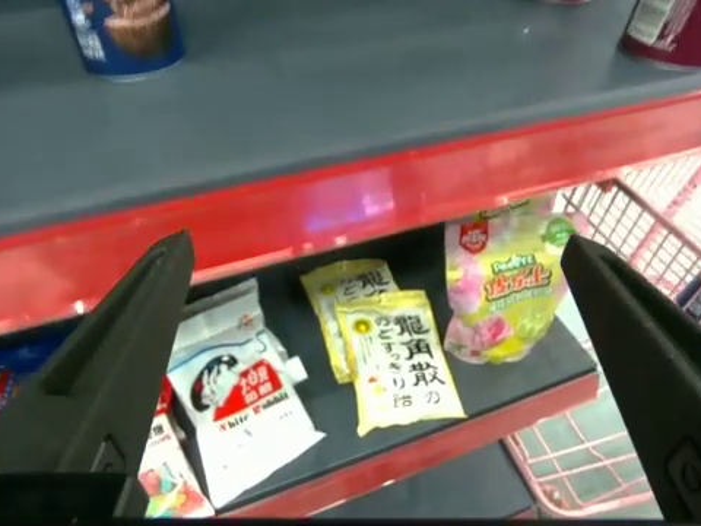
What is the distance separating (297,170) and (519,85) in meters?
0.15

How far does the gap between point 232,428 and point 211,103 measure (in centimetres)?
38.2

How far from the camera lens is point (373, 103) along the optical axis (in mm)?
274

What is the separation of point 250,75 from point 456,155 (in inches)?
5.69

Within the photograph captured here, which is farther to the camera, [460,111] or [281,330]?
[281,330]

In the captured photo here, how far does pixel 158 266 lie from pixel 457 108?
0.684 ft

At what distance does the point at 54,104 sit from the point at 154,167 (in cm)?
10.8

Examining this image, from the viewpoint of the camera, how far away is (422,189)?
9.83 inches

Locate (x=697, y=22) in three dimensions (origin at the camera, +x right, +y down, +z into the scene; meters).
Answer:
(0.213, -0.148, 0.297)

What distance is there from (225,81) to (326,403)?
1.350 feet

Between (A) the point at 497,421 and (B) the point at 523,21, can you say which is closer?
(B) the point at 523,21

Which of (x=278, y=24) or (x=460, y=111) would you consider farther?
(x=278, y=24)

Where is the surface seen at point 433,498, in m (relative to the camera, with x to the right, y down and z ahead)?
(0.154, 0.441, 0.885)

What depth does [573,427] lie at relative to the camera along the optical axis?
3.592ft

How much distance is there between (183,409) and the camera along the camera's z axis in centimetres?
55.3

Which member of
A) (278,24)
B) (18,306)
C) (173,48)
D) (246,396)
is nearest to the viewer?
(18,306)

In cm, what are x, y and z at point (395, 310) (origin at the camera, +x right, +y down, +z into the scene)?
(6.1, 6.6, 65.9)

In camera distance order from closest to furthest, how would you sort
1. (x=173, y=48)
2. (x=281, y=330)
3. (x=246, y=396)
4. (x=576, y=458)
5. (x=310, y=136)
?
(x=310, y=136) < (x=173, y=48) < (x=246, y=396) < (x=281, y=330) < (x=576, y=458)

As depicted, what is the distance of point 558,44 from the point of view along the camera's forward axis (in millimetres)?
339

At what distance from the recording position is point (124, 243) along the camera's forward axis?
0.696ft

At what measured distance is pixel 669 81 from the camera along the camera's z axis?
29.8 cm

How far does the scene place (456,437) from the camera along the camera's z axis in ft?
1.93

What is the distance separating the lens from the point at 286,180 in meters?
0.23
